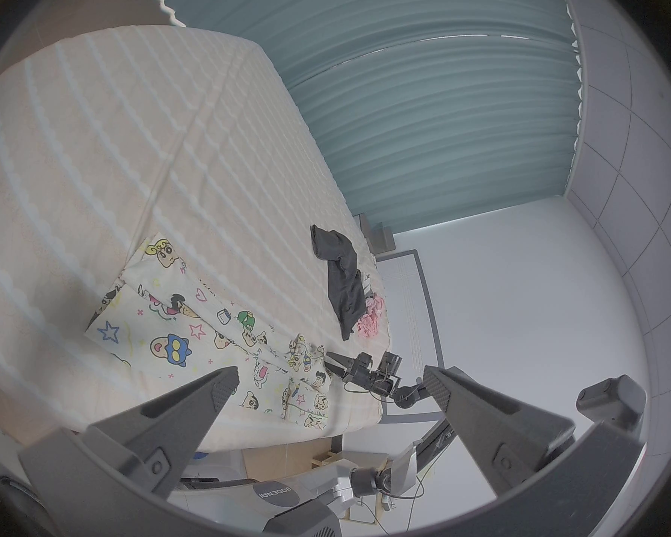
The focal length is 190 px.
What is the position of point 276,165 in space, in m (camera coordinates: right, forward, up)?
(-0.202, 0.614, 0.359)

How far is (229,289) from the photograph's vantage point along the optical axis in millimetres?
345

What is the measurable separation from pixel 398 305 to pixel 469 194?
133.3cm

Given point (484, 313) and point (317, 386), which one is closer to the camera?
point (317, 386)

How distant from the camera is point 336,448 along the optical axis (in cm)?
116.0

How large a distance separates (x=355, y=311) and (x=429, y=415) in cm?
100.9

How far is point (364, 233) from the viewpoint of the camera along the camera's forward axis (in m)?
1.900

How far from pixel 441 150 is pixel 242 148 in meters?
1.570

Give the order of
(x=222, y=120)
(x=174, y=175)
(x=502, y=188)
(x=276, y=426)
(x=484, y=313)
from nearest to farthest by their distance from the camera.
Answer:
(x=174, y=175) → (x=276, y=426) → (x=222, y=120) → (x=484, y=313) → (x=502, y=188)

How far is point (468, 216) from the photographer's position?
6.182 ft

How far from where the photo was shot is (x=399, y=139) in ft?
4.307

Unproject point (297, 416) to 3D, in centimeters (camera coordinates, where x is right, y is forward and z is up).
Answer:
(-8.7, 38.1, -34.9)

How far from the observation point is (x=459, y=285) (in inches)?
59.58

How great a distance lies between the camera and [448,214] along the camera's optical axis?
1888mm

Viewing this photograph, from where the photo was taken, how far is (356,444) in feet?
3.686

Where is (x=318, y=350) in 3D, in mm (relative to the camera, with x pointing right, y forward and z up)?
(-52, 557, -246)

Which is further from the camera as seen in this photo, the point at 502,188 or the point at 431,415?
the point at 502,188

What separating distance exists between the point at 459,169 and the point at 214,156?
1.875 meters

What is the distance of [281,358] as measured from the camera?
39.0 cm

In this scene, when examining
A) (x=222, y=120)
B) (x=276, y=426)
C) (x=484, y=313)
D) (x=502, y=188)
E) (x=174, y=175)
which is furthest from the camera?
(x=502, y=188)

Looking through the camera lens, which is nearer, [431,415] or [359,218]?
[431,415]

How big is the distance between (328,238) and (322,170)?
0.591 m

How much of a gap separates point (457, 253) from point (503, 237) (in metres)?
0.546
